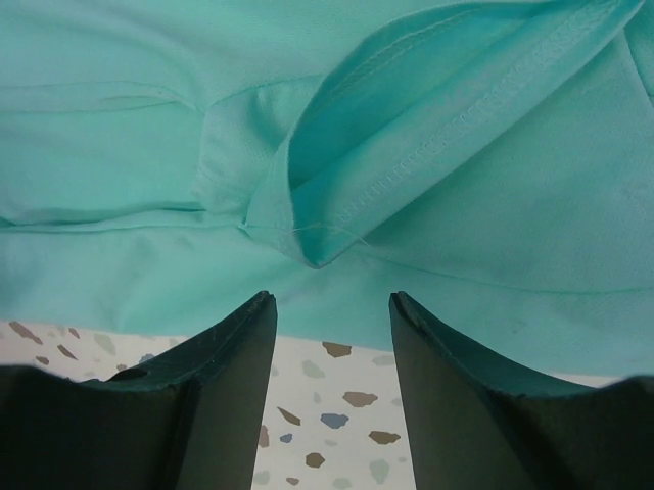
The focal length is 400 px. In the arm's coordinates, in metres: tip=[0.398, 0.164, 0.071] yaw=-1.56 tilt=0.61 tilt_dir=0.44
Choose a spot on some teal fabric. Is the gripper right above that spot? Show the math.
Teal fabric: pixel (332, 155)
Where the gripper would land: (362, 255)
Offset right in the image: about -0.012 m
Offset up in the image: about 0.048 m
Image right, in the arm's axes = (cos(yaw), sin(yaw)) = (cos(-1.56), sin(-1.56)) = (0.011, -1.000)
Image up, in the arm's axes = (-sin(yaw), cos(yaw)) = (1.000, 0.011)
Move = offset right * image right + offset up * image up = -0.012 * (0.011, -1.000) + 0.048 * (1.000, 0.011) = (0.048, 0.013) m
New position = tip + move = (0.398, 0.164) + (0.048, 0.013) = (0.446, 0.177) m
Distance to move = sqrt(0.048^2 + 0.013^2) = 0.050 m
Lined up (within 0.02 m)? 0.050 >= 0.02, so no
